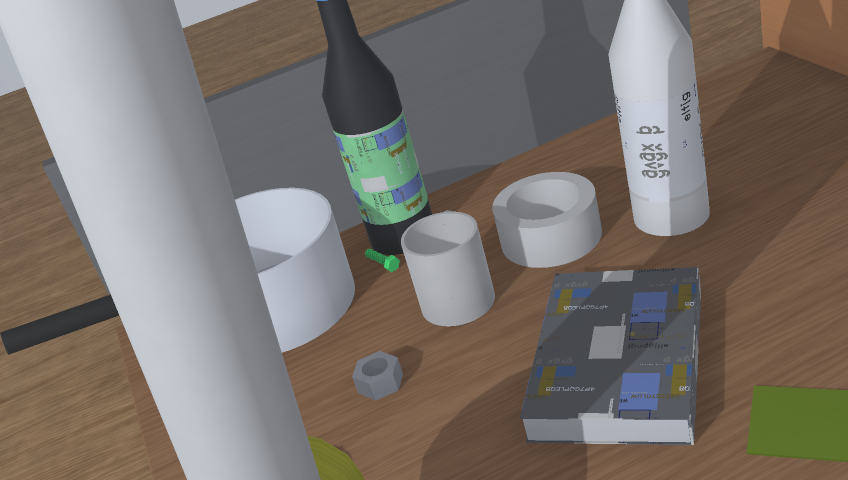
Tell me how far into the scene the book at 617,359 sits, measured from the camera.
80.1 centimetres

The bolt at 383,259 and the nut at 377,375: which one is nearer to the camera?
the nut

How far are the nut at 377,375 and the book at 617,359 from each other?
21.3 centimetres

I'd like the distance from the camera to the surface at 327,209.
101.1 centimetres

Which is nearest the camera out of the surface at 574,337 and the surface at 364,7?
the surface at 574,337

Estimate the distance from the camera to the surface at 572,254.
97.4 centimetres

